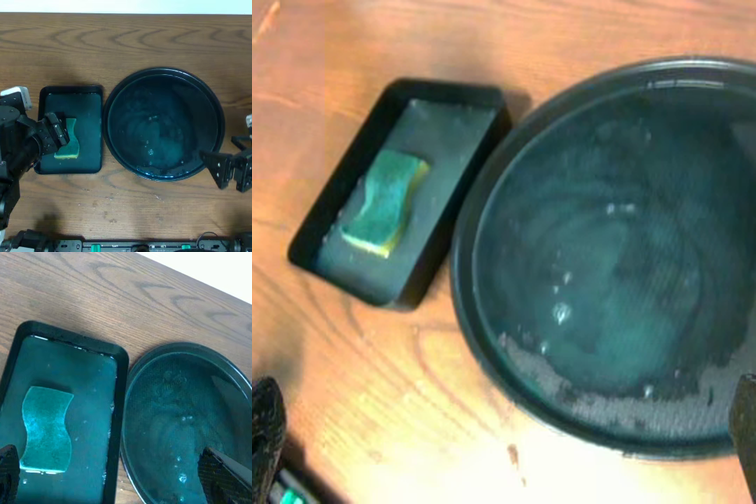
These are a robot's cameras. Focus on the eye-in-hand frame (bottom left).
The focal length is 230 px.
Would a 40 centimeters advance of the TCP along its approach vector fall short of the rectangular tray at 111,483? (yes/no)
No
